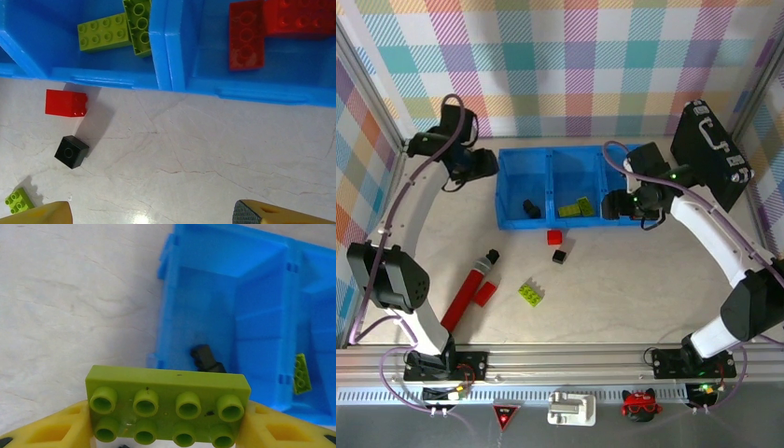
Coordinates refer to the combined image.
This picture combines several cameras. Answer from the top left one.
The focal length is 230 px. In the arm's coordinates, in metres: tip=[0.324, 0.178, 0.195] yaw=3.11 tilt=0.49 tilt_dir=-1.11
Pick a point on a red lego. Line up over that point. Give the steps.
Red lego: at (66, 102)
Going straight down, the gripper lands at: (190, 152)
Error right in the picture ≈ -0.146 m
Error up in the picture ≈ 0.063 m
Picture right, in the arm's axes = (cos(yaw), sin(yaw)) = (cos(3.11), sin(3.11)) = (-1.000, 0.032)
Picture up, in the arm's axes = (-sin(yaw), cos(yaw)) = (-0.032, -1.000)
Move = error right × picture right + error up × picture up = -0.146 × (-1.000, 0.032) + 0.063 × (-0.032, -1.000) = (0.144, -0.068) m
Target = tip + move = (0.324, 0.178) + (0.144, -0.068) = (0.468, 0.110) m
Length of the move = √(0.144² + (-0.068)²) = 0.159 m
Lined up to begin with (within 0.02 m)? 0.159 ≥ 0.02, so no
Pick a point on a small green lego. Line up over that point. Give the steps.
Small green lego: at (19, 200)
Going straight down, the gripper lands at: (190, 152)
Error right in the picture ≈ -0.254 m
Error up in the picture ≈ -0.077 m
Picture right, in the arm's axes = (cos(yaw), sin(yaw)) = (cos(3.11), sin(3.11)) = (-1.000, 0.032)
Picture up, in the arm's axes = (-sin(yaw), cos(yaw)) = (-0.032, -1.000)
Move = error right × picture right + error up × picture up = -0.254 × (-1.000, 0.032) + (-0.077) × (-0.032, -1.000) = (0.256, 0.069) m
Target = tip + move = (0.324, 0.178) + (0.256, 0.069) = (0.580, 0.247) m
Length of the move = √(0.256² + 0.069²) = 0.265 m
Lined up to begin with (within 0.02 m)? 0.265 ≥ 0.02, so no
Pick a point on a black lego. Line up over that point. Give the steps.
Black lego: at (72, 151)
Going straight down, the gripper lands at: (190, 152)
Error right in the picture ≈ -0.147 m
Error up in the picture ≈ 0.001 m
Picture right, in the arm's axes = (cos(yaw), sin(yaw)) = (cos(3.11), sin(3.11)) = (-1.000, 0.032)
Picture up, in the arm's axes = (-sin(yaw), cos(yaw)) = (-0.032, -1.000)
Move = error right × picture right + error up × picture up = -0.147 × (-1.000, 0.032) + 0.001 × (-0.032, -1.000) = (0.147, -0.006) m
Target = tip + move = (0.324, 0.178) + (0.147, -0.006) = (0.471, 0.172) m
Length of the move = √(0.147² + (-0.006)²) = 0.147 m
Lined up to begin with (within 0.02 m)? 0.147 ≥ 0.02, so no
